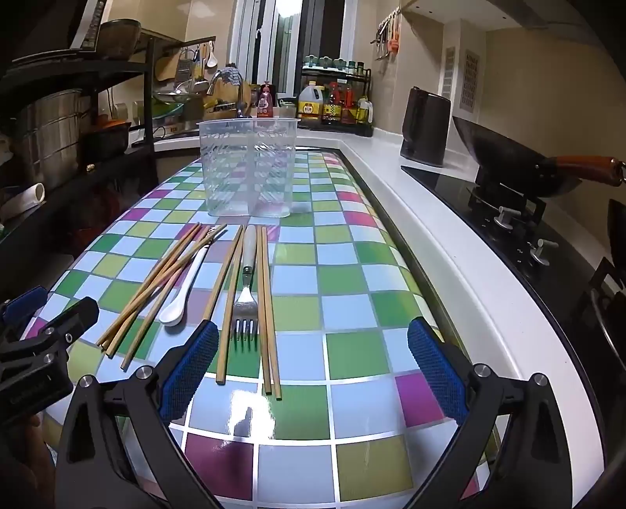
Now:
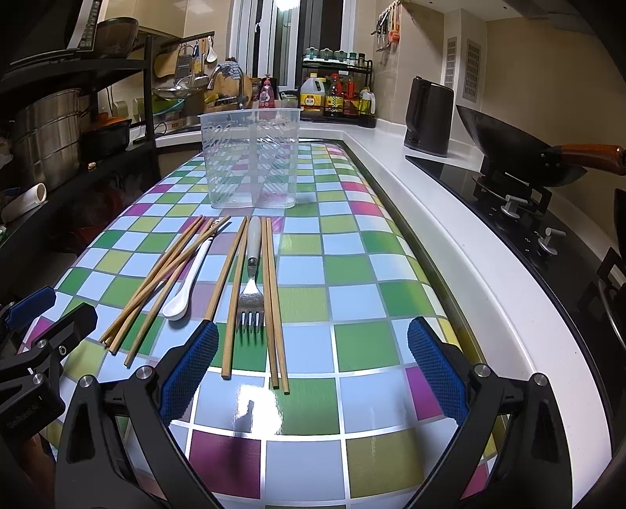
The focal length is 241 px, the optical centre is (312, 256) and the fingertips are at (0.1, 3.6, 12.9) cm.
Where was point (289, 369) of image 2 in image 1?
[281, 376]
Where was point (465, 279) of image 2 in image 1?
[455, 290]
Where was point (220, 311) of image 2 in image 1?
[215, 318]
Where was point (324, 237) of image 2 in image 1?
[318, 246]
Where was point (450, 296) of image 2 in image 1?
[441, 307]
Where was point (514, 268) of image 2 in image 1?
[505, 279]
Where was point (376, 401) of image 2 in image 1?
[367, 408]
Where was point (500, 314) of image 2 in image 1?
[489, 325]
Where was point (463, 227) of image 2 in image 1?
[456, 239]
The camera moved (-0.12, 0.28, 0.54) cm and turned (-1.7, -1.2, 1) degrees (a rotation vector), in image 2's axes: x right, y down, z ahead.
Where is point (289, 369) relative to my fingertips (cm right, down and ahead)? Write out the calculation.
In image 1: (281, 376)
Lens distortion: small
Without the rotation = (281, 376) rotated by (1.7, 1.2, -1) degrees = (289, 367)
Parallax in y = 367 - 369 = -2 px, too small to triangulate
Estimated depth ≈ 16.3 cm
Right of the camera ≈ -1.7 cm
Down from the camera ≈ 8.3 cm
From the fingertips = (right, down, depth) - fingertips = (-1.7, 8.3, 16.3) - (0.1, 3.6, 12.9) = (-1.8, 4.7, 3.4) cm
Between the fingers? no
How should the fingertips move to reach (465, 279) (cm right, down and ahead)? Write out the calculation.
In image 1: (455, 290)
Lens distortion: too large to triangulate
Estimated depth ≈ 18.9 cm
Right of the camera ≈ 14.0 cm
Down from the camera ≈ 2.1 cm
From the fingertips = (right, down, depth) - fingertips = (14.0, 2.1, 18.9) - (0.1, 3.6, 12.9) = (13.9, -1.5, 6.0) cm
Between the fingers? no
